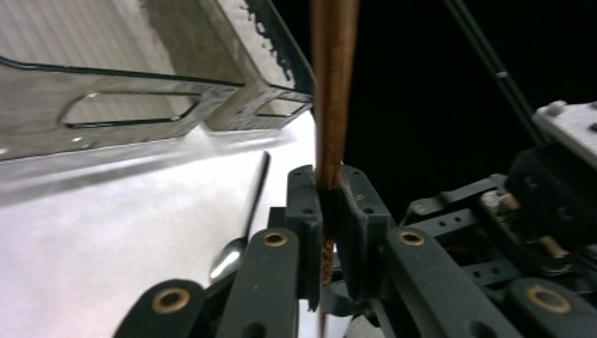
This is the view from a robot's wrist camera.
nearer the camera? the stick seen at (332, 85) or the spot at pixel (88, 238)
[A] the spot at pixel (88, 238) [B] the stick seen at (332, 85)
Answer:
[B]
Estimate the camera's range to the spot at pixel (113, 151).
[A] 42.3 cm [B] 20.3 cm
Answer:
[B]
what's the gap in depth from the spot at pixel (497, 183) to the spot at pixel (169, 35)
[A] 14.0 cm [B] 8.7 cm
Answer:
[B]
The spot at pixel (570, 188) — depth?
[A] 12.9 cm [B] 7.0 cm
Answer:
[A]
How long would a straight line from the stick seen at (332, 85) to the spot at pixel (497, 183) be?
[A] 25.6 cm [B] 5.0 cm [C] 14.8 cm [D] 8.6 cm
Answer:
[C]
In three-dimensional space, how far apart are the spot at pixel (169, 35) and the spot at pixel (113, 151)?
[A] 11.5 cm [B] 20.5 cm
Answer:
[A]
